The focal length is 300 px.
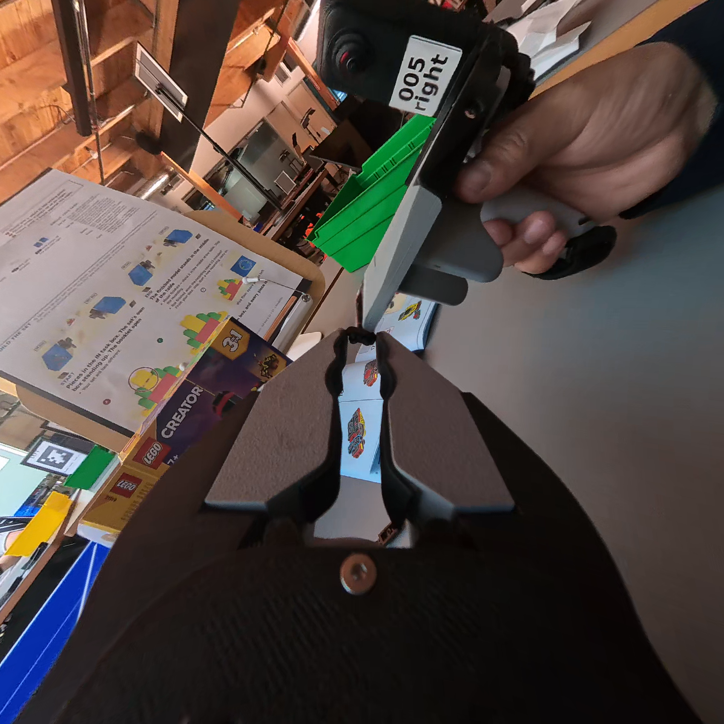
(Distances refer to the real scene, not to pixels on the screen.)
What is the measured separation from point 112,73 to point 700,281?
6.606m

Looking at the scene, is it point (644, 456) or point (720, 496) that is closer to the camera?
point (720, 496)

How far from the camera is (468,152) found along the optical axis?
14.5cm

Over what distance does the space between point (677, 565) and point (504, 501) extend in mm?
107

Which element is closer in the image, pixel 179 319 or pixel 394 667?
pixel 394 667

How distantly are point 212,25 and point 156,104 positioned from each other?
1877 millimetres

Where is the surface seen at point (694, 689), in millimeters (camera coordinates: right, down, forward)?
(104, 102, 95)

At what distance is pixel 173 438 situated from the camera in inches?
10.40

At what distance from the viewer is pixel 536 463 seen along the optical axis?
73 mm

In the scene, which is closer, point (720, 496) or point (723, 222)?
point (720, 496)

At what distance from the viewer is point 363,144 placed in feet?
2.855

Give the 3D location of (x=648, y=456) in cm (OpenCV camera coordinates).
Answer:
(12.6, 4.2, 13.4)

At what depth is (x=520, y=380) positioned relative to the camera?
200mm

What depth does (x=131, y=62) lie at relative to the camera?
4278mm

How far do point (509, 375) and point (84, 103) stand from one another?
5607mm

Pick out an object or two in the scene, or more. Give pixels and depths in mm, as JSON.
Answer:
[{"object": "grey table", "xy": [587, 391], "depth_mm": 167}]

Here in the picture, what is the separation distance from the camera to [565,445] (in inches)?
6.29

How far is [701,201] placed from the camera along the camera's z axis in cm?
18.6
